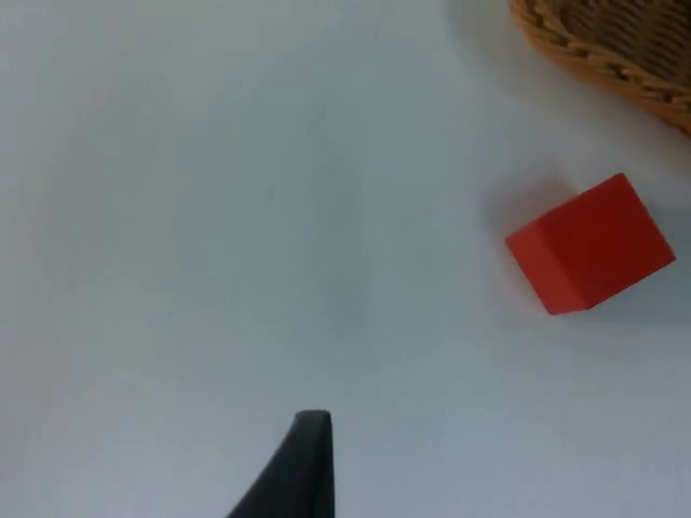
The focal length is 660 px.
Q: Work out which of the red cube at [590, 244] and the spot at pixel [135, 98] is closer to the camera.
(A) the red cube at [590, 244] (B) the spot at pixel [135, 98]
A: A
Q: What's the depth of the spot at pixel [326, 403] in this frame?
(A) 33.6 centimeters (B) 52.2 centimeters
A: A
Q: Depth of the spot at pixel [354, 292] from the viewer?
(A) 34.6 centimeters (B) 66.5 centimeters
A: A
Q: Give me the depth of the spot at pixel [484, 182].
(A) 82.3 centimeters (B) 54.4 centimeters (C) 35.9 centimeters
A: C
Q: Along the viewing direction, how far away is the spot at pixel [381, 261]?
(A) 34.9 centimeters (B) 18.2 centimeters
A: A
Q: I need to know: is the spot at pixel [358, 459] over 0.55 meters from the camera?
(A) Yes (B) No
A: B
